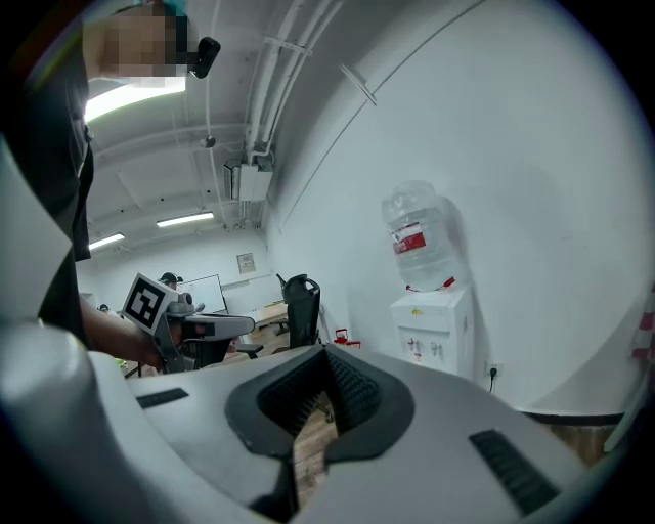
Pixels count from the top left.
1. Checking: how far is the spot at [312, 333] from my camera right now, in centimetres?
103.9
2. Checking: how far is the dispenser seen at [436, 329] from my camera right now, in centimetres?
39.8
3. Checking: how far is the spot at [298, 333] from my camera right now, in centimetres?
90.9
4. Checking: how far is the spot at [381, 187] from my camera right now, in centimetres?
73.1
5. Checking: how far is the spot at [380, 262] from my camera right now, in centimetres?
88.8
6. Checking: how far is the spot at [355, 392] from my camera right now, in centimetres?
7.2
